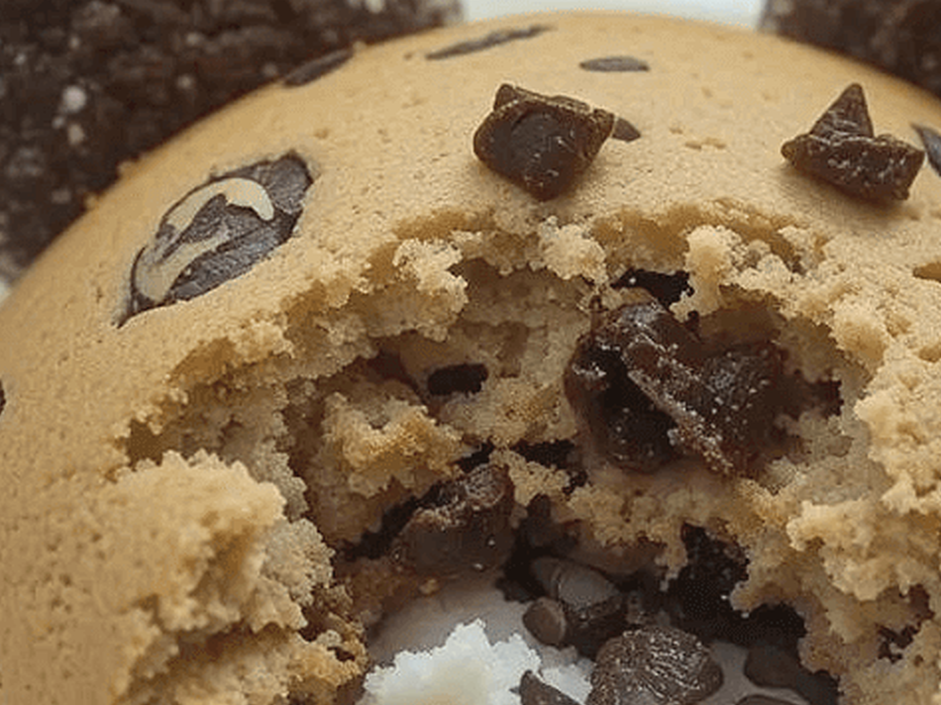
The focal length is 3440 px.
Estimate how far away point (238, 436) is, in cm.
25.8
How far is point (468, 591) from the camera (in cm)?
26.9
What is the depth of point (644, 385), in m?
0.26
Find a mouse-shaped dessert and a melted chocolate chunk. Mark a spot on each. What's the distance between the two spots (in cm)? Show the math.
Mouse-shaped dessert: pixel (638, 319), depth ≈ 25.9 cm
Melted chocolate chunk: pixel (678, 393), depth ≈ 25.8 cm
Offset in the image plane ≈ 0.6 cm
Depth offset = 25.9 - 25.8 = 0.1 cm
Straight-line distance = √(offset in the image plane² + depth offset²) = √(0.6² + 0.1²) = 0.6 cm
